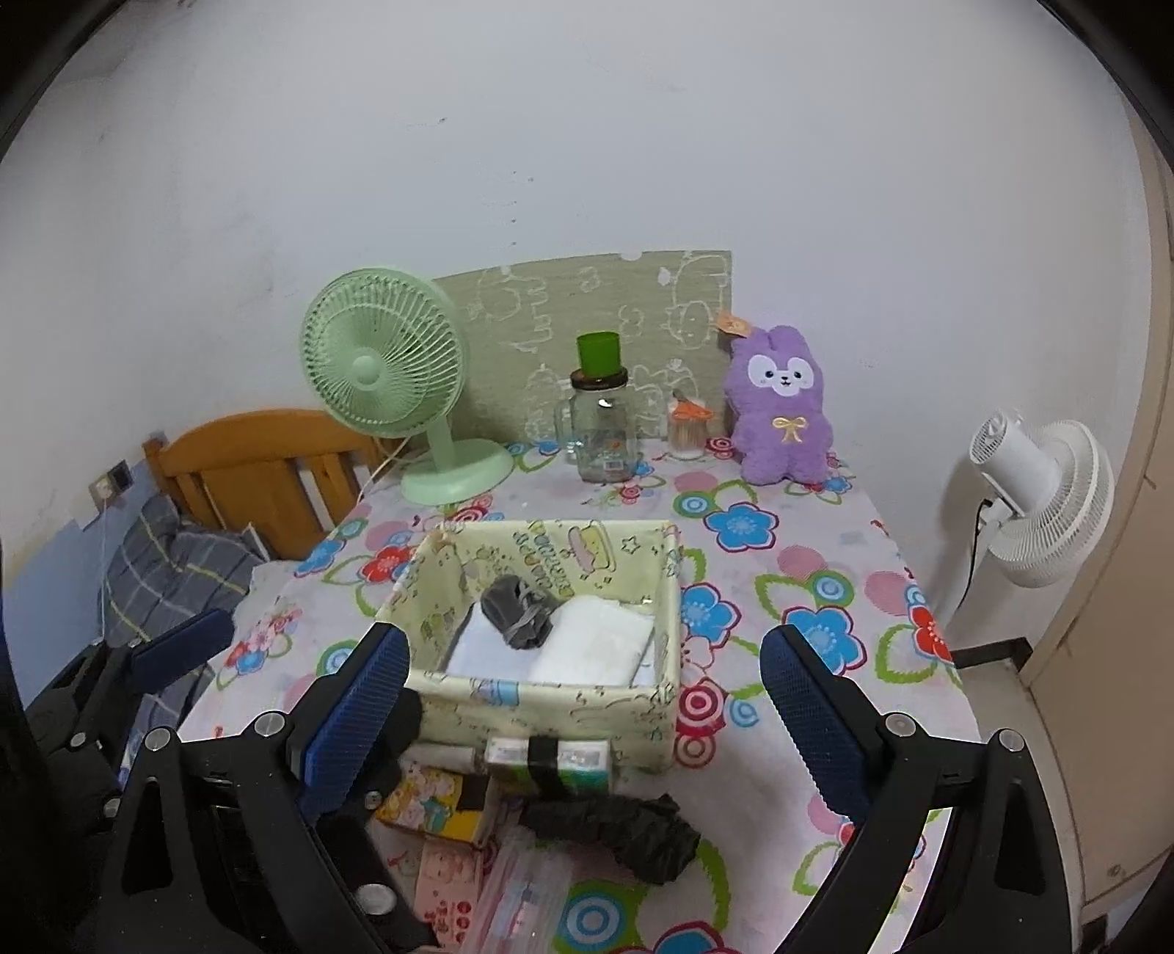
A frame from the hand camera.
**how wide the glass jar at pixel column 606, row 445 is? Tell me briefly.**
Probably around 2.9 in.

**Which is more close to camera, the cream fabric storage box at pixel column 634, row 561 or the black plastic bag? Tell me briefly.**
It looks like the black plastic bag is nearer.

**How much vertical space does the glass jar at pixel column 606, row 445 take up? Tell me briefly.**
It stands 4.9 in high.

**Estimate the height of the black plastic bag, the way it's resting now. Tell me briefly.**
I'd say 1.6 in.

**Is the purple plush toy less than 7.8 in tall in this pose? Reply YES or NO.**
YES.

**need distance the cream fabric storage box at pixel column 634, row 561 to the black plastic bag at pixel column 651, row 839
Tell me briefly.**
I'd say 8.1 in.

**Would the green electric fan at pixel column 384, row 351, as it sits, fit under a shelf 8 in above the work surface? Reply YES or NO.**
NO.

